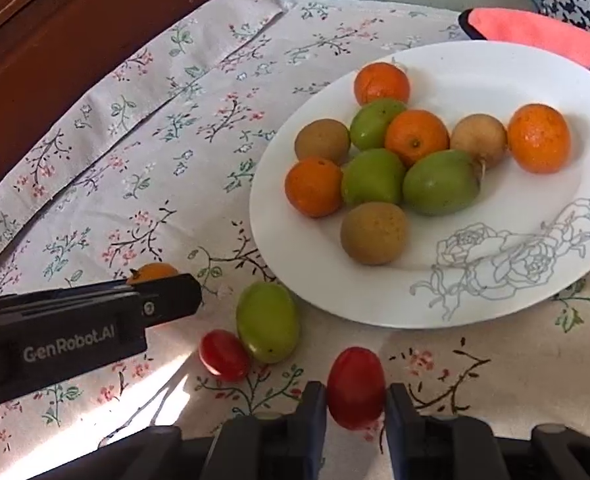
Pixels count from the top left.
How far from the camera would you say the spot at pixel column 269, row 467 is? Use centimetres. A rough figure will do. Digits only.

9

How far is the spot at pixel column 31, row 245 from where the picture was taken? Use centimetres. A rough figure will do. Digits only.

36

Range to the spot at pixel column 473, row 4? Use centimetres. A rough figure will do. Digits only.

35

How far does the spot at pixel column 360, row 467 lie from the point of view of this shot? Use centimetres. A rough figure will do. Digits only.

17

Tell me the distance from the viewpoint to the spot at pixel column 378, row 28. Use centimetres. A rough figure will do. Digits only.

38

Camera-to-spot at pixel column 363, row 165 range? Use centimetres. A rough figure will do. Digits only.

23

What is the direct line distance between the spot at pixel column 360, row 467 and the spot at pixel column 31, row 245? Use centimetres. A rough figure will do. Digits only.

32

